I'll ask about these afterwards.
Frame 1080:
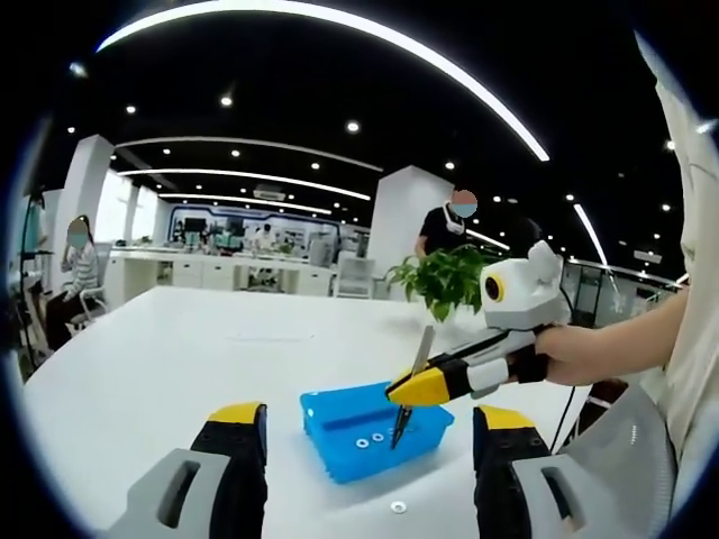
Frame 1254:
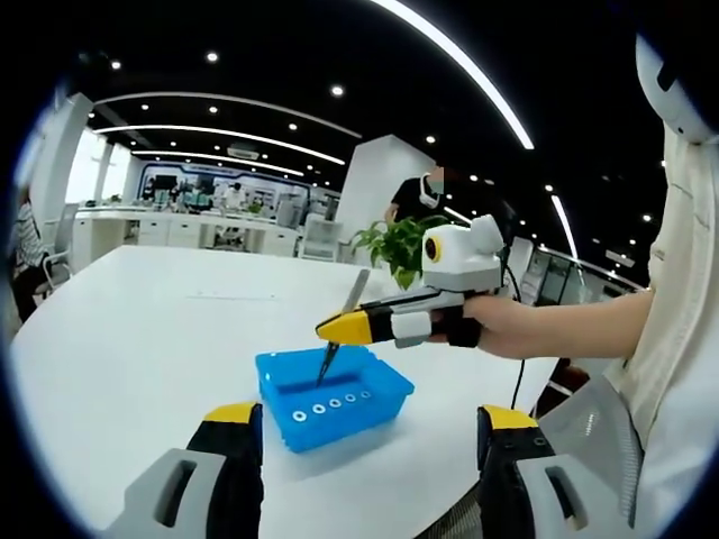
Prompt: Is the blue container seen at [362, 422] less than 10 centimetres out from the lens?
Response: No.

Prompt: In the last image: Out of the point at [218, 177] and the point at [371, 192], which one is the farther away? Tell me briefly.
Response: the point at [218, 177]

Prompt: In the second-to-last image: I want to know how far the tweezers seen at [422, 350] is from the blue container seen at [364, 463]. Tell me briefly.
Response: approx 13.3 centimetres

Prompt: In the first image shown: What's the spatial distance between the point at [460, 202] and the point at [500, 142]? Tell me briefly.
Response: 158.6 centimetres or so.

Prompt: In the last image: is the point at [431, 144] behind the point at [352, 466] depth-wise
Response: Yes.

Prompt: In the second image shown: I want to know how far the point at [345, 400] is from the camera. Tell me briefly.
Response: It's roughly 29.4 centimetres from the lens.

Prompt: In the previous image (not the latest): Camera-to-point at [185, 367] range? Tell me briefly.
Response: Roughly 31.8 centimetres.

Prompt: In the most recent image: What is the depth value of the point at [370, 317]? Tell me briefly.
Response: Close to 19.5 centimetres.

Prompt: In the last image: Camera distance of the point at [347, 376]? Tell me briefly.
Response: 34.4 centimetres.

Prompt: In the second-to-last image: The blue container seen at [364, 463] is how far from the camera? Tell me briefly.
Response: 19.6 centimetres or so.

